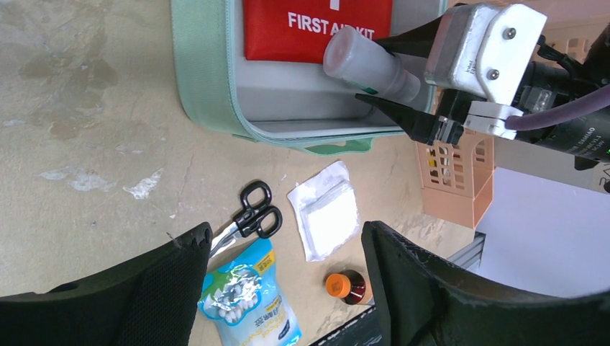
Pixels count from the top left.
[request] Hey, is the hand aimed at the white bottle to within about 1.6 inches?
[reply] Nope.
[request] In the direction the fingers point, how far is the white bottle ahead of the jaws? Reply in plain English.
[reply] Approximately 6.9 inches.
